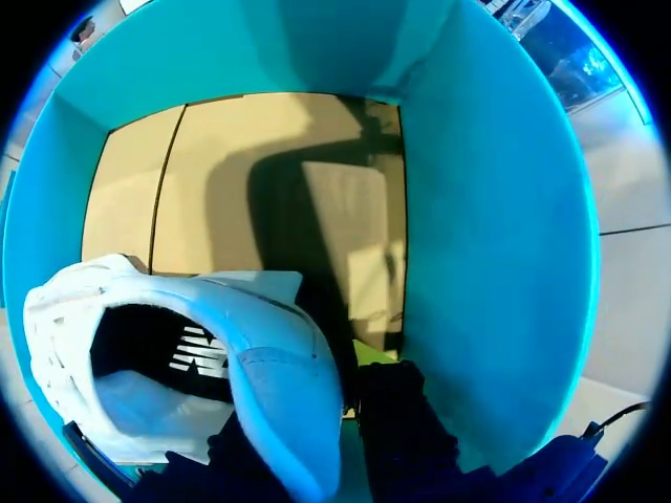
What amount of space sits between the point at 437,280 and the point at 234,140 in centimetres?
18.4

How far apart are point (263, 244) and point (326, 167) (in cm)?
7.4

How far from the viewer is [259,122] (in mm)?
156

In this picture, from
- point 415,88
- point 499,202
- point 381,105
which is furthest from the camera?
point 381,105

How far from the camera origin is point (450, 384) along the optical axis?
3.48 inches

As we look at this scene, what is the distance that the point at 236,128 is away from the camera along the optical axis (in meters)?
0.154

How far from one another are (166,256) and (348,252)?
0.486 feet

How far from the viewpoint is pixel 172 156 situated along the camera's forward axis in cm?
14.7

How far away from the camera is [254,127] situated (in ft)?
0.511

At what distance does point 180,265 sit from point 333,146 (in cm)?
15.4

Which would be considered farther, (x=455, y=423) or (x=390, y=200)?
(x=390, y=200)

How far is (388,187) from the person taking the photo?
16.3 centimetres

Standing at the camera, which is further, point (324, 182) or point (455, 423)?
point (324, 182)

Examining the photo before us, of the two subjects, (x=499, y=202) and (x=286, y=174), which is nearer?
(x=499, y=202)

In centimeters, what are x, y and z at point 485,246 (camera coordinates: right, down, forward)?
(6.4, -0.4, 7.8)

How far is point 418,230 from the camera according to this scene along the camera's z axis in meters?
0.144

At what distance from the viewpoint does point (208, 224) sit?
0.149m

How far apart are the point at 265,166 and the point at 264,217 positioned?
0.136 feet

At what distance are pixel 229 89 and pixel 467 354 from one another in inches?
10.30

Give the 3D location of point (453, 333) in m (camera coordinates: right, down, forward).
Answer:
(0.060, 0.039, 0.095)

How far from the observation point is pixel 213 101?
0.502ft

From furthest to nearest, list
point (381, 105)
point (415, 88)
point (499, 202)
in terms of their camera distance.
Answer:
point (381, 105)
point (415, 88)
point (499, 202)

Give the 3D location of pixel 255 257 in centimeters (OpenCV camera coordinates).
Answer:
(-5.6, 0.1, 15.1)
